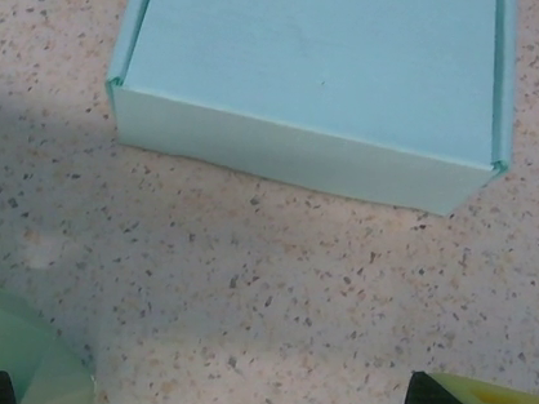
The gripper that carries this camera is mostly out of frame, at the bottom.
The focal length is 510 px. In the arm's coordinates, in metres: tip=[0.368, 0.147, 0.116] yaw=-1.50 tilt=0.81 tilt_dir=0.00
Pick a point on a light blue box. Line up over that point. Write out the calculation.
Light blue box: at (313, 54)
Spot straight below the gripper: (187, 396)
Offset right in the image ~ 0.046 m
Offset up in the image ~ 0.124 m
Image right, in the arm's axes = (cos(yaw), sin(yaw)) = (cos(-1.50), sin(-1.50)) = (0.071, -0.997)
Image up, in the arm's axes = (-sin(yaw), cos(yaw)) = (0.997, 0.071)
Move = offset right * image right + offset up * image up = 0.046 * (0.071, -0.997) + 0.124 * (0.997, 0.071) = (0.127, -0.037) m
Goal = tip + move = (0.368, 0.147) + (0.127, -0.037) = (0.495, 0.110) m
Length of the move = sqrt(0.127**2 + (-0.037)**2) = 0.132 m
Lined up already (within 0.02 m)? 0.132 >= 0.02, so no
